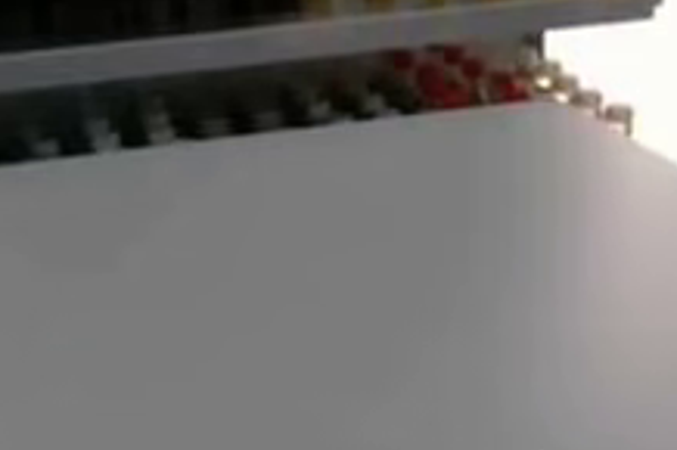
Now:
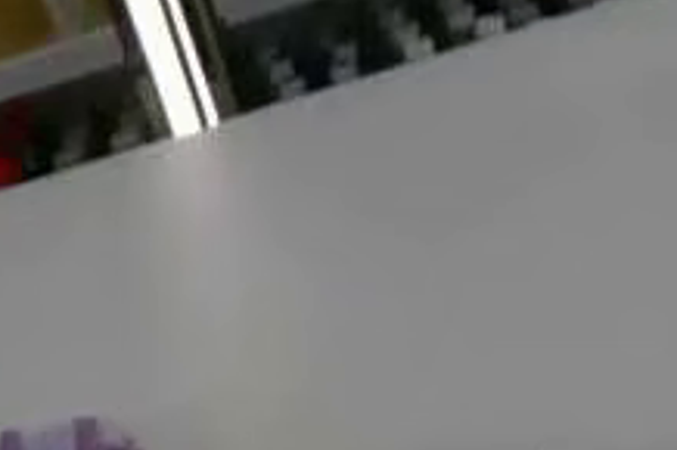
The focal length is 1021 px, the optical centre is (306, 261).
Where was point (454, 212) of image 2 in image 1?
[31, 305]
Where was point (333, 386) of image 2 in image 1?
out of view
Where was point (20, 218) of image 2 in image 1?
out of view
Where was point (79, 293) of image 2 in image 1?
out of view
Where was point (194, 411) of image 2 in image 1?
out of view
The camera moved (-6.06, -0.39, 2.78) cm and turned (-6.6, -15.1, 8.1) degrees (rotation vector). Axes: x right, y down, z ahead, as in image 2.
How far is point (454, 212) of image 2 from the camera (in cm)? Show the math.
Match in image 1: (31, 305)
Lens distortion: small
With the camera's turn undone = (31, 305) rotated by (6.6, 15.1, -8.1) degrees = (306, 206)
Shift in x = 306 - 454 = -148 px
Pixels from centre = 306 - 306 = 0 px
Depth = (focal length * move right - pixels from centre * move ahead) / shift = (1021 * (-6.06) - 0 * 2.78) / (-148) = (-6187.26 - 0) / (-148) = -6187.26 / (-148) = 41.8 cm
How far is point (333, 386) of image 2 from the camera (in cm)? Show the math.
Match in image 1: out of view, so can't triangulate
Estimated depth ≈ 34.3 cm
